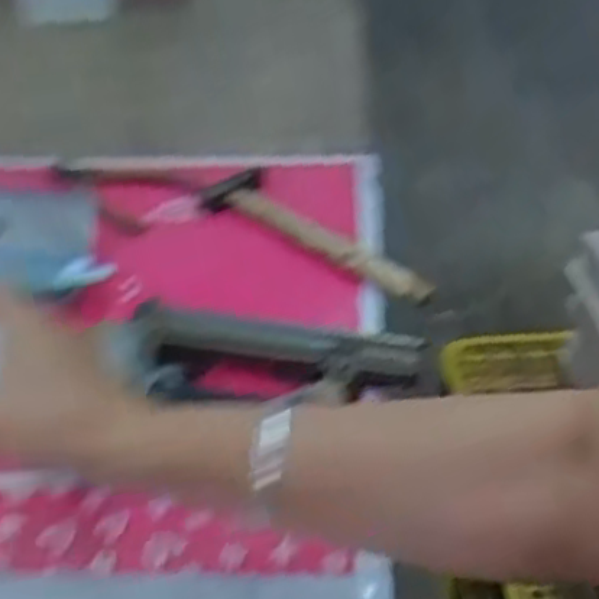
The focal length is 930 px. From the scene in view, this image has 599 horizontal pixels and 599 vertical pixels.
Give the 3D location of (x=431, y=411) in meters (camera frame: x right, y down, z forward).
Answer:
(0.060, 0.051, 0.418)

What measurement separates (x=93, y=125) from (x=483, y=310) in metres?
0.754

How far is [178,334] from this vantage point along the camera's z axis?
0.654 metres

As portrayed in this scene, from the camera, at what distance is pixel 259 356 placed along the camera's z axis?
65.0 centimetres

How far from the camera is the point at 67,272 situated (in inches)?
29.86

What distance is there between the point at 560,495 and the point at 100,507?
29.8cm

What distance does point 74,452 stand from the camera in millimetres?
421

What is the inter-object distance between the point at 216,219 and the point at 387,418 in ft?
1.451

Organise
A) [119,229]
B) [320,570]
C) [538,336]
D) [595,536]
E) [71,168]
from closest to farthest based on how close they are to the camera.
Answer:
[595,536] < [320,570] < [119,229] < [71,168] < [538,336]

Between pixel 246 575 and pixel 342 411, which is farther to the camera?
pixel 246 575

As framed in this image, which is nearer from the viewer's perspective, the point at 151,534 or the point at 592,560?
the point at 592,560

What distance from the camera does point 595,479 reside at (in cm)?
37.2

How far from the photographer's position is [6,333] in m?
0.478

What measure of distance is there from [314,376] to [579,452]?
26.4 centimetres

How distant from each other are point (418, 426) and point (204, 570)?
184mm

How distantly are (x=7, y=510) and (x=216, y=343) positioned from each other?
176 mm

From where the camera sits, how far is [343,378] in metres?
0.628

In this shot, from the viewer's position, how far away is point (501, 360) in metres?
1.238

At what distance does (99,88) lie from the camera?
43.04 inches

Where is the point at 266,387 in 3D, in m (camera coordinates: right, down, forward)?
(-0.022, 0.061, 0.638)

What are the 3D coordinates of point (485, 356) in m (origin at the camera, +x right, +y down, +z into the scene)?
(0.252, 0.078, 1.245)

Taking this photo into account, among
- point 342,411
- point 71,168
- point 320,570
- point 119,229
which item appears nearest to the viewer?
point 342,411

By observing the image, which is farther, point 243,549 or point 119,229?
point 119,229
